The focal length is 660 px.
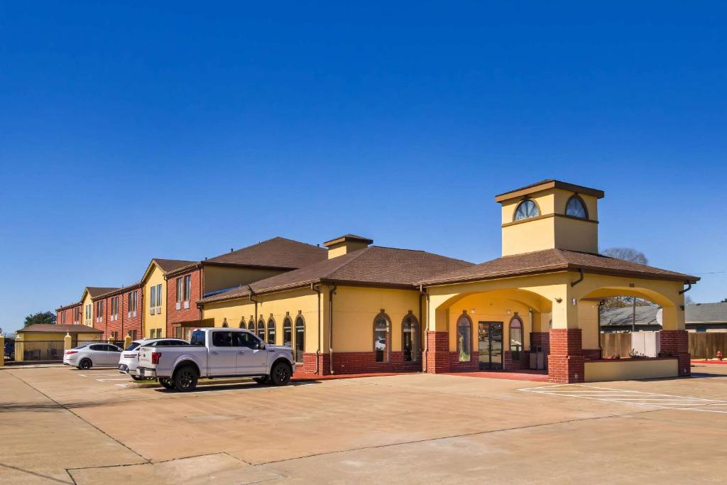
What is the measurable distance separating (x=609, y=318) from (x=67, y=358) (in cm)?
4685

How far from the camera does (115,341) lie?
49062 mm

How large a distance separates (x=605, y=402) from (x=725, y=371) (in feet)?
54.2

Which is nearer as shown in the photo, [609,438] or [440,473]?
[440,473]

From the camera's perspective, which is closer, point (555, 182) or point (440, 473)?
point (440, 473)

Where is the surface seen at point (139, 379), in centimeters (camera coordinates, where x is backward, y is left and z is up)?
(-2256, 768, -470)

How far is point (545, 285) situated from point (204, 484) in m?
15.8

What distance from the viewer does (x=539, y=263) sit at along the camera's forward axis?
886 inches

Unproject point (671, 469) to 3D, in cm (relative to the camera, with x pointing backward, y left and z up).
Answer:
(-850, -398, -293)

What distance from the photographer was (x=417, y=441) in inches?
431

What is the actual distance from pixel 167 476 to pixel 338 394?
34.6 feet

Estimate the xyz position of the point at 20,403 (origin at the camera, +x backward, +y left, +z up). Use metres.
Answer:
(-17.38, 9.06, -4.26)

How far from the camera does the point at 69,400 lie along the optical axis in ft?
60.2

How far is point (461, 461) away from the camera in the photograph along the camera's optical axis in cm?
927

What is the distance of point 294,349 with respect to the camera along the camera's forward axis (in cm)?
2897

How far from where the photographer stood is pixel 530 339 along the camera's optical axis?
30188mm

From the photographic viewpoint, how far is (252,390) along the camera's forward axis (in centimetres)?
2089

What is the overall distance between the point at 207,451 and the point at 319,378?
14797 mm

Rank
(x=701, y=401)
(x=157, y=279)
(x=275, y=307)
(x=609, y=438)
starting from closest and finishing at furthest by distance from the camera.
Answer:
(x=609, y=438)
(x=701, y=401)
(x=275, y=307)
(x=157, y=279)

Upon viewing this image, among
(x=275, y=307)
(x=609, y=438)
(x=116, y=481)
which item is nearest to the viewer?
(x=116, y=481)

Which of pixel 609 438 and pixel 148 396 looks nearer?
pixel 609 438

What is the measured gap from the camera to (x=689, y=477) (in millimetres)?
8055

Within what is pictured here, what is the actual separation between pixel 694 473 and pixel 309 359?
20.0m
